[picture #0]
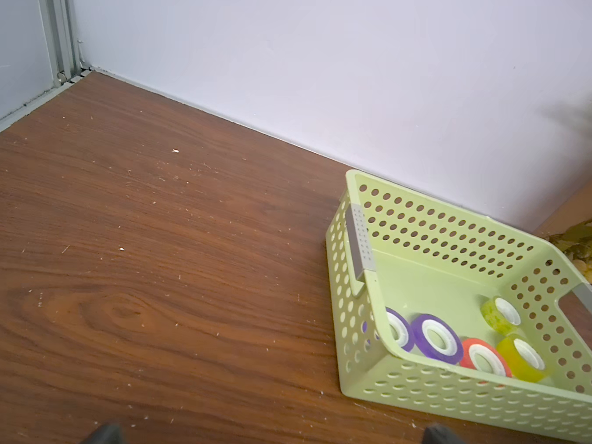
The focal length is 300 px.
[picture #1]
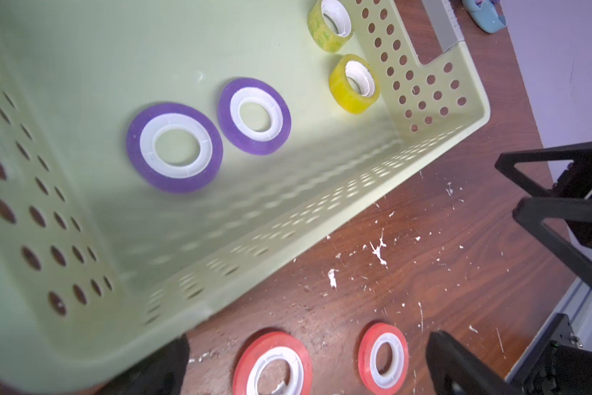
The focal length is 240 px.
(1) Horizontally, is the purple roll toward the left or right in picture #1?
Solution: left
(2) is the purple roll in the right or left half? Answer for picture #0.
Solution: right
